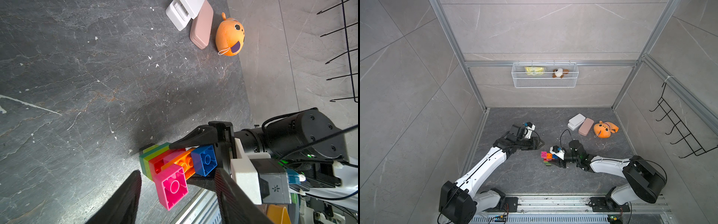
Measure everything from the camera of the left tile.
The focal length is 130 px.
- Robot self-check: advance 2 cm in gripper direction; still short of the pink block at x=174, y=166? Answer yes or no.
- Yes.
